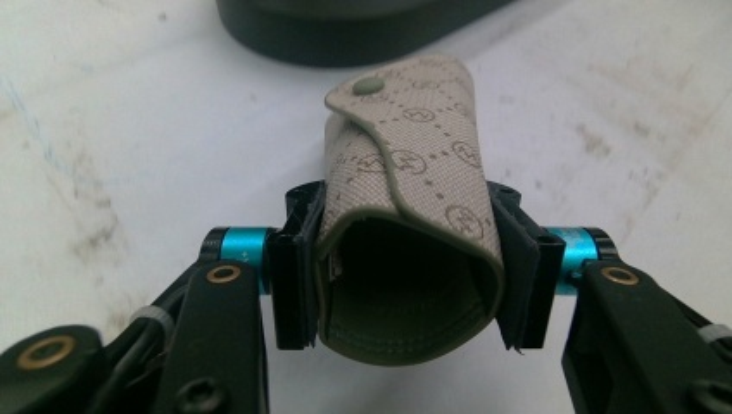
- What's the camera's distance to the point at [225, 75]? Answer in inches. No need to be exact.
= 8
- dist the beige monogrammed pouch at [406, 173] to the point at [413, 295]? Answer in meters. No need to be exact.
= 0.04
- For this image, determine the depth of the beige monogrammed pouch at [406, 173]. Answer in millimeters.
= 88
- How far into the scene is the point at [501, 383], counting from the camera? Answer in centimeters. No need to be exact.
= 12
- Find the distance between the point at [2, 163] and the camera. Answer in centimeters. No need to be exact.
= 16
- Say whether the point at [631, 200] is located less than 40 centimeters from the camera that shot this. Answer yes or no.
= Yes
